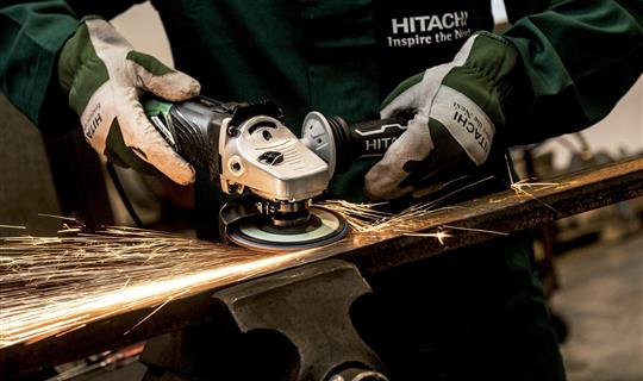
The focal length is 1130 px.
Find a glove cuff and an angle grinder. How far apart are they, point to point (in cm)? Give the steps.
Glove cuff: pixel (486, 73), depth ≈ 121.0 cm
Angle grinder: pixel (269, 166), depth ≈ 106.2 cm
Gap across the image ≈ 24.8 cm
Depth gap = 121.0 - 106.2 = 14.8 cm
Total distance = √(gap across the image² + depth gap²) = √(24.8² + 14.8²) = 28.9 cm
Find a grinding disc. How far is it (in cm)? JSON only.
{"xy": [291, 235], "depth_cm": 110.5}
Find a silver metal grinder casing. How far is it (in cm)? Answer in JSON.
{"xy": [269, 162], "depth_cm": 106.6}
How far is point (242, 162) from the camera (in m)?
1.081
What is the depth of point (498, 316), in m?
1.342
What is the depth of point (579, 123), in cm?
127.5
